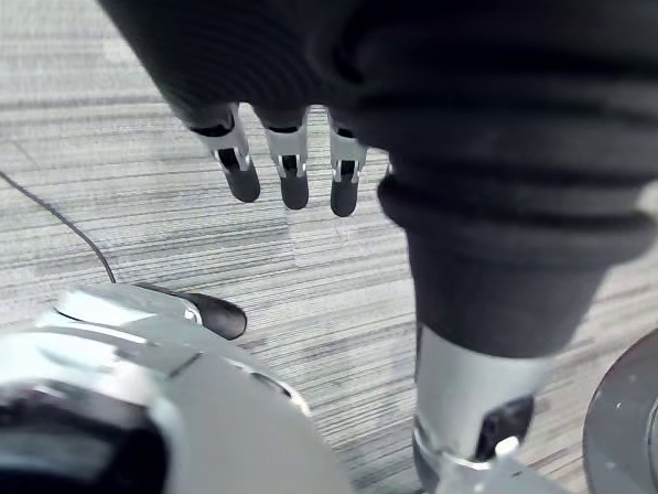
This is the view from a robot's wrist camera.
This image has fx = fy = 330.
From the camera's viewpoint, the closer of point (370,425) and point (175,27) is point (175,27).
The camera is separated from point (403,268) by 62 cm.
Depth-wise, of point (77,348) and point (395,136), the nearer is point (395,136).
In this image, the depth of point (280,205) is roughly 57 cm.
